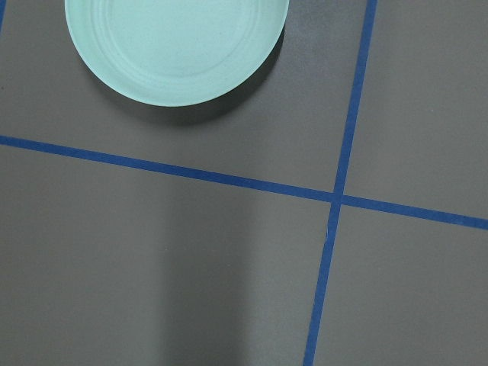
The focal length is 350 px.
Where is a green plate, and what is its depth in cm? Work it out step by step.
Location: (163, 52)
Endpoints: (79, 52), (269, 52)
Size in the image = 269 - 79 = 190 px
Real size ~ 19.4 cm
Depth = focal length * real size / size in the image = 350 * 19.4 / 190 = 35.7 cm
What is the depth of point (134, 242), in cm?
38.7
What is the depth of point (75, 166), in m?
0.391
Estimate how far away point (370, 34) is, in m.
0.368
